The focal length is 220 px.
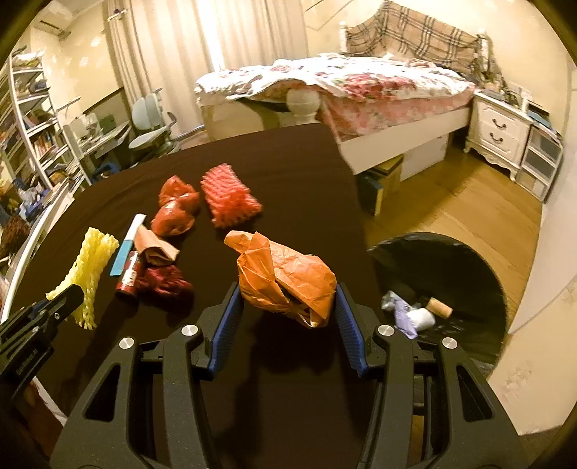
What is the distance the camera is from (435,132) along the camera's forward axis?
3.296ft

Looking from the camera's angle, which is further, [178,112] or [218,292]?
[178,112]

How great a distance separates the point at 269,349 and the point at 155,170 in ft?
1.354

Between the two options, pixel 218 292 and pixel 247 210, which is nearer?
pixel 218 292

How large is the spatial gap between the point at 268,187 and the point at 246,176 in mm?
48

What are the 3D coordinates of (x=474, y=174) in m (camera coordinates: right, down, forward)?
(1.315, -0.421, 1.135)

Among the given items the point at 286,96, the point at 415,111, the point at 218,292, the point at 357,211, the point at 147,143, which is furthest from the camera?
the point at 147,143

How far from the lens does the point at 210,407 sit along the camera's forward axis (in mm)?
102

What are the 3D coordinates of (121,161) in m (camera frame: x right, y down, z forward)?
(-2.062, -0.883, 2.044)

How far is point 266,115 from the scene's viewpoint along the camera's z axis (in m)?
0.778

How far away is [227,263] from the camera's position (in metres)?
0.185

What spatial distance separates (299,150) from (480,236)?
1063 millimetres

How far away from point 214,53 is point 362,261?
9.700 ft

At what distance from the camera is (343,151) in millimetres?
740

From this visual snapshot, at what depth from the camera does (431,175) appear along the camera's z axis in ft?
3.837

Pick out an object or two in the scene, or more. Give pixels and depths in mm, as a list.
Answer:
- worktop (289, 173): 267 mm
- orange paper wad (289, 278): 107 mm
- bin (469, 252): 273 mm

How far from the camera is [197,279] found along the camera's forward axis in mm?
178

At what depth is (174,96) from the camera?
202.6 centimetres
